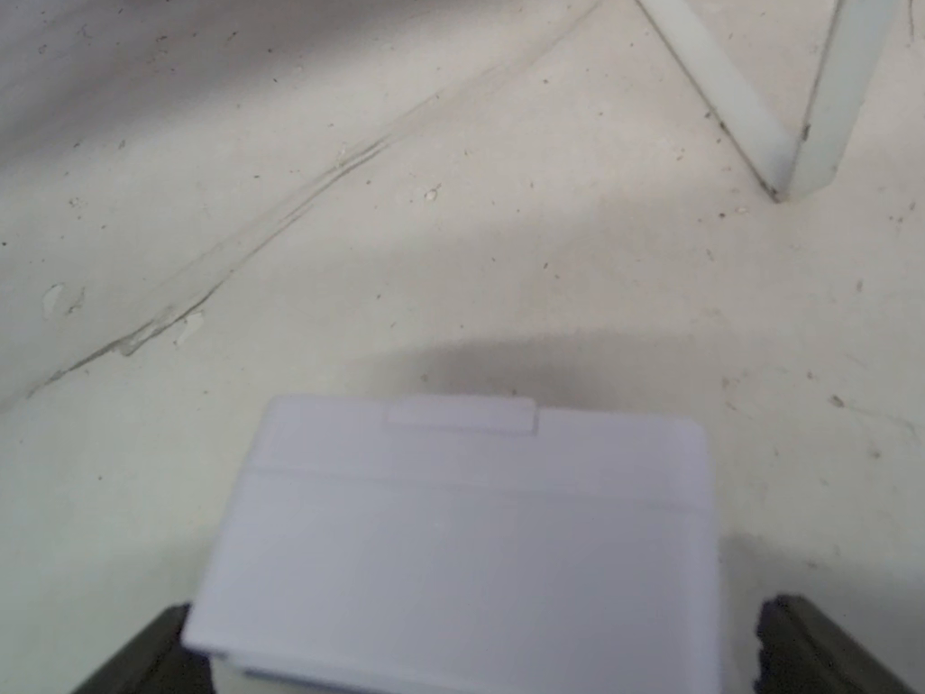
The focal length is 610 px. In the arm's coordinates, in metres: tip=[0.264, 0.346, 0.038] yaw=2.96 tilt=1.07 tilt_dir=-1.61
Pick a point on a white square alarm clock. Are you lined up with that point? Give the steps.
White square alarm clock: at (466, 564)
Where the gripper would land if lowered vertically: (483, 633)
Offset right in the image ≈ 0.007 m, ignoring height (the point only appears left of the landing spot because of the viewpoint)
Offset up in the image ≈ 0.002 m
Image right, in the arm's axes = (cos(yaw), sin(yaw)) = (cos(2.96), sin(2.96)) = (-0.984, 0.181)
Image up, in the arm's axes = (-sin(yaw), cos(yaw)) = (-0.181, -0.984)
Move = offset right × image right + offset up × image up = 0.007 × (-0.984, 0.181) + 0.002 × (-0.181, -0.984) = (-0.007, -0.001) m
Goal = tip + move = (0.264, 0.346) + (-0.007, -0.001) = (0.257, 0.345) m
Length of the move = √((-0.007)² + (-0.001)²) = 0.007 m
Lined up (within 0.02 m)? 0.007 < 0.02, so yes
